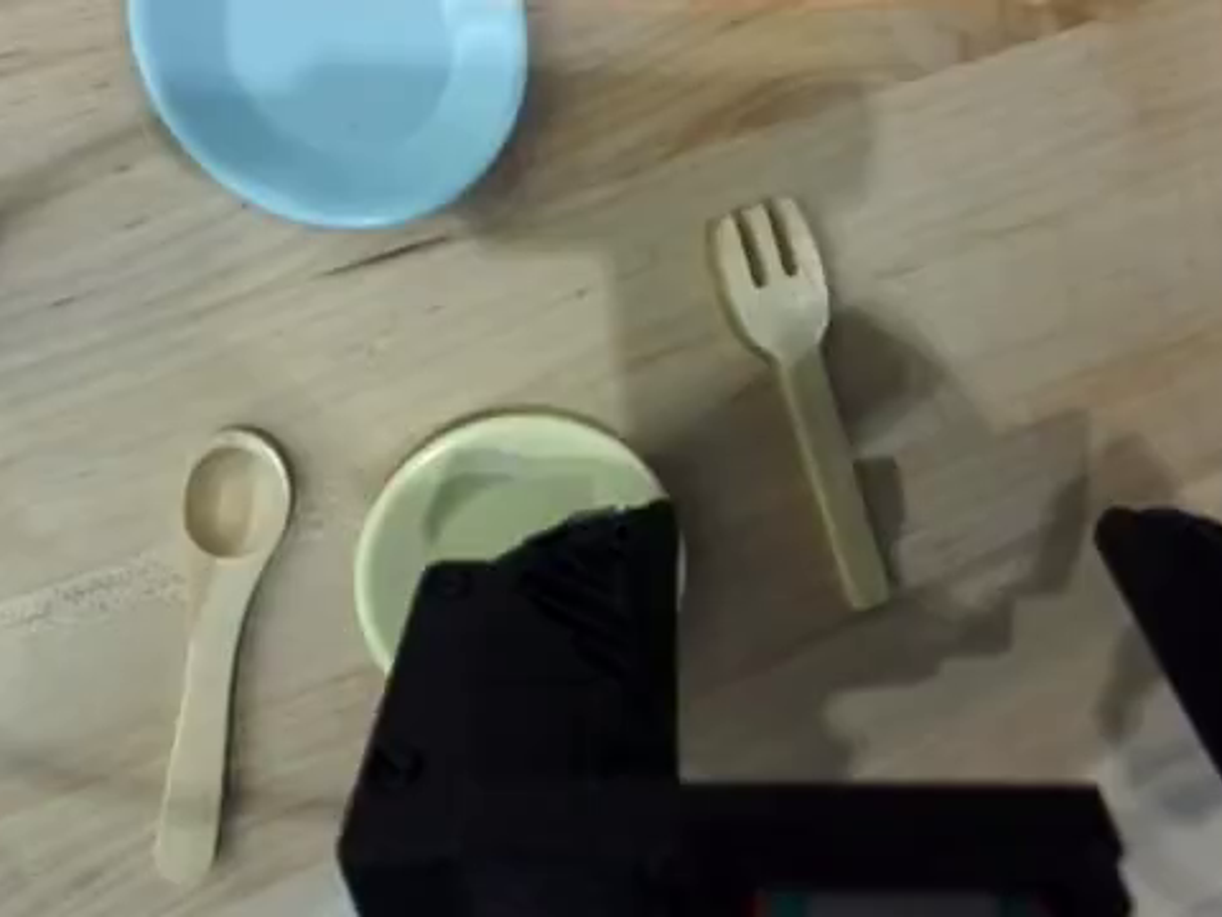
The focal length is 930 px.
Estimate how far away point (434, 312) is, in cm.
22.0
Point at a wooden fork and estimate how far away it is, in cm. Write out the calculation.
Location: (803, 441)
Edges: (751, 204), (862, 609)
Size in the image = √((862 − 751)² + (609 − 204)²) = 420 px
Physical size ≈ 11.4 cm
Depth = focal length × physical size ÷ size in the image = 930 × 11.4 ÷ 420 = 25.2 cm
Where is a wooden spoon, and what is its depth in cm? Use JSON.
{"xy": [210, 643], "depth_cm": 21.8}
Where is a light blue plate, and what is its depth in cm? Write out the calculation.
Location: (334, 87)
Edges: (156, 114), (518, 114)
Size in the image = 518 − 156 = 362 px
Physical size ≈ 7.3 cm
Depth = focal length × physical size ÷ size in the image = 930 × 7.3 ÷ 362 = 18.8 cm
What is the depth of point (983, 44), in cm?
24.2
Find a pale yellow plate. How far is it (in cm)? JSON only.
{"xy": [487, 510], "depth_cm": 22.4}
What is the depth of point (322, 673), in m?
0.228
